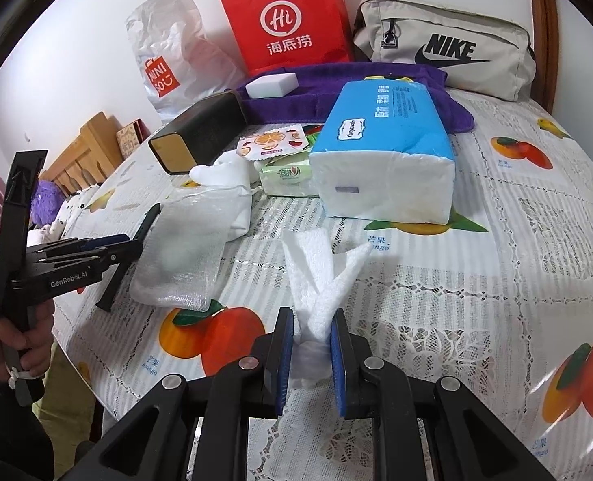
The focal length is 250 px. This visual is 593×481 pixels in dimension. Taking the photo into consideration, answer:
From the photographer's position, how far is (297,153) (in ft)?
0.651

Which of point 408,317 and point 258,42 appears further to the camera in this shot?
point 258,42

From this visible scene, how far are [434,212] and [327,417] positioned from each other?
13.6 centimetres

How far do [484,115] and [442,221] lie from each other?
0.243 meters

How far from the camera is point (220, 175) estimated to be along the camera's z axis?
219 millimetres

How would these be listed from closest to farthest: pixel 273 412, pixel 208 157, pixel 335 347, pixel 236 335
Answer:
1. pixel 273 412
2. pixel 335 347
3. pixel 236 335
4. pixel 208 157

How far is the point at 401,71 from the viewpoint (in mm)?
334

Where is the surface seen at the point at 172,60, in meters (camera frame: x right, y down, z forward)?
(-0.266, -0.378, 0.374)

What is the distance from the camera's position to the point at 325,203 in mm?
170

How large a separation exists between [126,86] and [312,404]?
41.24 inches

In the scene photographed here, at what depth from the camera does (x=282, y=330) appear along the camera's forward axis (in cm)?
9.2

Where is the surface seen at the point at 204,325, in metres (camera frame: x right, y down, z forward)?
(-0.060, 0.054, 0.147)

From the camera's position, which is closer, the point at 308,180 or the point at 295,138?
the point at 308,180

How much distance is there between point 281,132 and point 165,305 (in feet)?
0.613

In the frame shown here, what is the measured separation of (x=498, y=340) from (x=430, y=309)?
4.5 cm

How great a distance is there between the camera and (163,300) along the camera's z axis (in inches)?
6.49

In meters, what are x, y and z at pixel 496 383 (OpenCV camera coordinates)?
(0.098, 0.070, 0.078)

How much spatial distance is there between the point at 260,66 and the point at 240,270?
1.635 feet

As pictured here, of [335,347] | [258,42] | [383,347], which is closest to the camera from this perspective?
[335,347]

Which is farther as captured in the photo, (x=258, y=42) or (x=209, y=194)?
(x=258, y=42)

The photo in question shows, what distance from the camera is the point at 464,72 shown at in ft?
0.930

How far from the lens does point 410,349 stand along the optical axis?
4.22 inches

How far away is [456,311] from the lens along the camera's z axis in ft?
0.366
